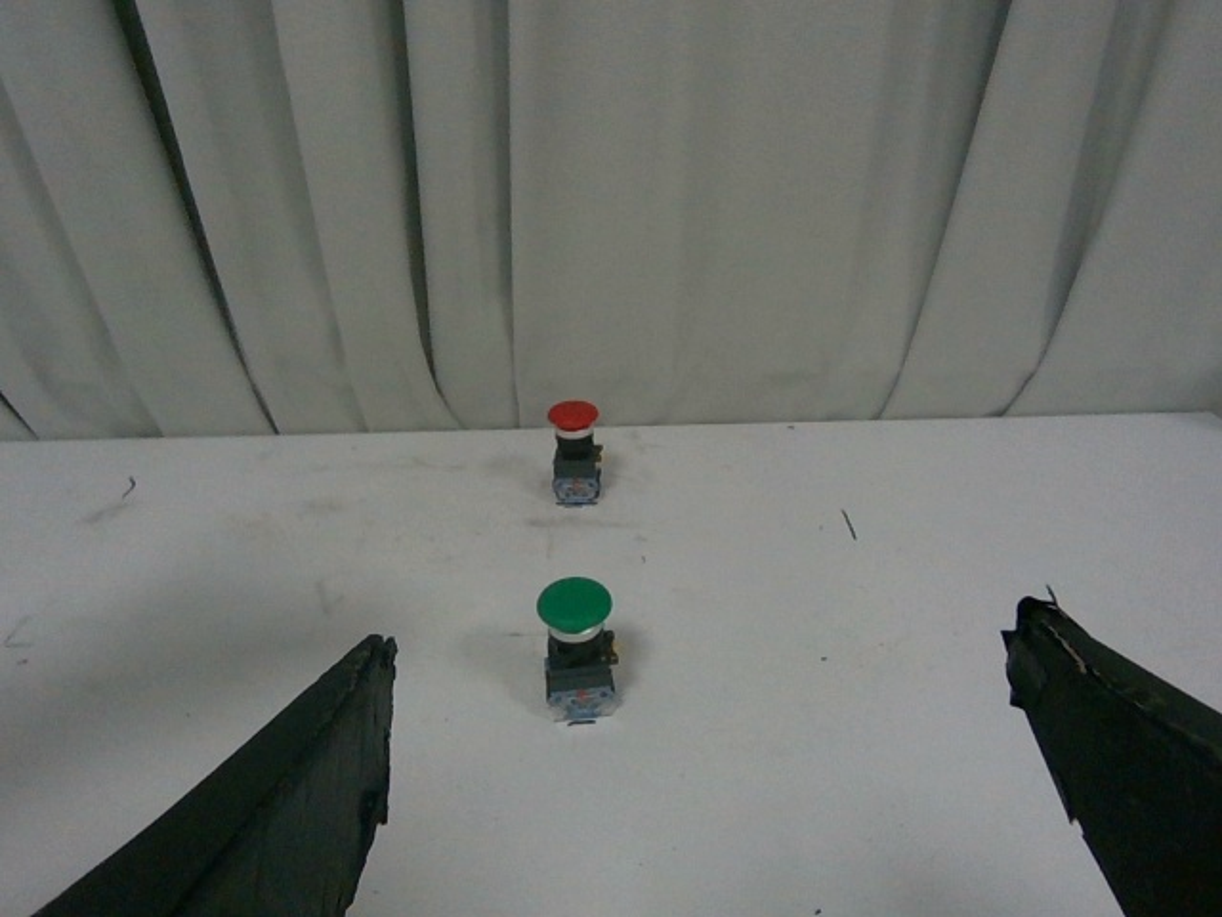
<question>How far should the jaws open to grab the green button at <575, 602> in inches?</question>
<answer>1.4</answer>
